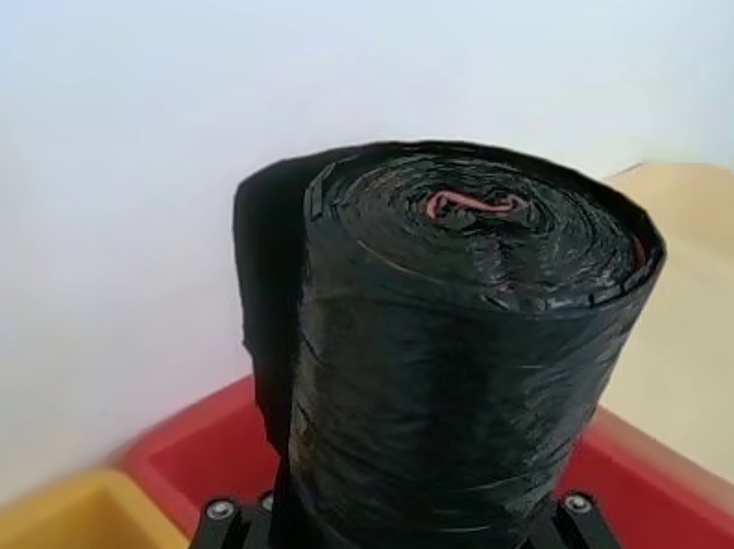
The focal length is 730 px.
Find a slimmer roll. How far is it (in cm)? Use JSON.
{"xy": [479, 278], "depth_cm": 8.9}
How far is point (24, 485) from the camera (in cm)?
28.3
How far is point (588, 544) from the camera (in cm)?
14.1
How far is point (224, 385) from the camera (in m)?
0.343
